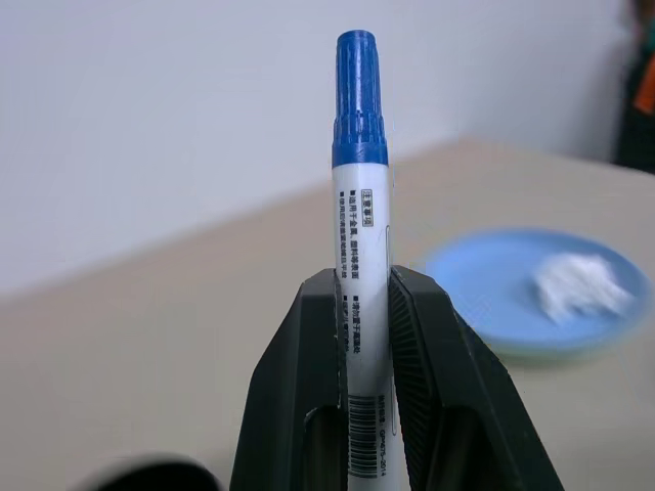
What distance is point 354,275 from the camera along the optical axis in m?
0.087

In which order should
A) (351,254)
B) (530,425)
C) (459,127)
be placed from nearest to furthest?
(530,425) < (351,254) < (459,127)

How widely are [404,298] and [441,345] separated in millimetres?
14

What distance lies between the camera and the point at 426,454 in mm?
62

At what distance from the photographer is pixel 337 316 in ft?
0.237

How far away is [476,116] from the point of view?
0.860 meters

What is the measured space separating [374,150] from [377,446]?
6.6 centimetres

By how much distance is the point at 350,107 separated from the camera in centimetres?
8.9

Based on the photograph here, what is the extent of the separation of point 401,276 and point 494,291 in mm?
333

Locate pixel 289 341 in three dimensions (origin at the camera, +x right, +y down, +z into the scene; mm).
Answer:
(-7, 16, 69)

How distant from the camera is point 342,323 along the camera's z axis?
0.080m

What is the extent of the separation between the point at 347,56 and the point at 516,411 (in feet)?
0.251

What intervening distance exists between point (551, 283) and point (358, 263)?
319mm

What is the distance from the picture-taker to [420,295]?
0.254 feet

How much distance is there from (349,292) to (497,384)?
0.114ft

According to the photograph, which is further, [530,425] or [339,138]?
[339,138]

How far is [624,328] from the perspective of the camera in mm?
304

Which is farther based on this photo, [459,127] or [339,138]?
[459,127]

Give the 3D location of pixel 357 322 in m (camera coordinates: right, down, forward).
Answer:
(0.006, 0.017, 0.086)

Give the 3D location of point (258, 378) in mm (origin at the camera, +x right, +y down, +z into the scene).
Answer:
(-12, 22, 65)

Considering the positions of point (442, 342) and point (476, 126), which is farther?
point (476, 126)

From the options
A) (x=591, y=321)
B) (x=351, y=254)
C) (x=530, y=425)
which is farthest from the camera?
(x=591, y=321)

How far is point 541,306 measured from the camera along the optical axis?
0.350 meters
